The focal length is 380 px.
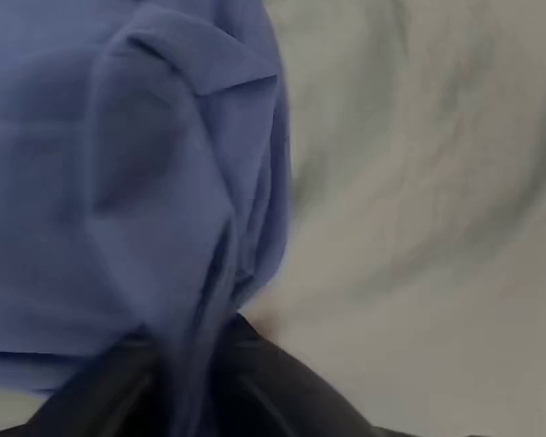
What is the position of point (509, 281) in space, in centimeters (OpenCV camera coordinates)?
(9.3, 2.7, 13.4)

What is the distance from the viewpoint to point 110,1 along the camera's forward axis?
13.7cm

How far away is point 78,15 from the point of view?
0.439ft

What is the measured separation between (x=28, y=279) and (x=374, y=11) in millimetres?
183

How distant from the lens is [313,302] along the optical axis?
122 millimetres

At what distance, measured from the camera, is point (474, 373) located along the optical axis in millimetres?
123

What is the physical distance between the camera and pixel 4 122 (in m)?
0.116

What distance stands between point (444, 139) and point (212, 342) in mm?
117

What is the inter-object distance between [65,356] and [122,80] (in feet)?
0.321

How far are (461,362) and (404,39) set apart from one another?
0.134 metres

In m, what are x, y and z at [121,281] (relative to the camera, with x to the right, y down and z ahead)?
(-0.046, 0.021, 0.113)

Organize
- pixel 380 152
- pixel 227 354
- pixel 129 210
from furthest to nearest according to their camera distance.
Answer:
pixel 380 152, pixel 129 210, pixel 227 354

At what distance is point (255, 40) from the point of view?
5.58 inches

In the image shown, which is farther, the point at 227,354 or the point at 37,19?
the point at 37,19

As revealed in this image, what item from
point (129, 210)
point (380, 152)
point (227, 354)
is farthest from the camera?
point (380, 152)

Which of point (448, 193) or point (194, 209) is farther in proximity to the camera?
point (448, 193)

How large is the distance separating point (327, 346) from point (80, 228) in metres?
0.089

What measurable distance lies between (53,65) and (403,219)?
145mm

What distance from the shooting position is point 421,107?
149mm

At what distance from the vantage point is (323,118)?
0.140 meters

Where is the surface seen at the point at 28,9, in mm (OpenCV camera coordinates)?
(-110, -95, 133)

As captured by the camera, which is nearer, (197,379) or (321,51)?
(197,379)

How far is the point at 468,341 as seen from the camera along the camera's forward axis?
0.413 ft
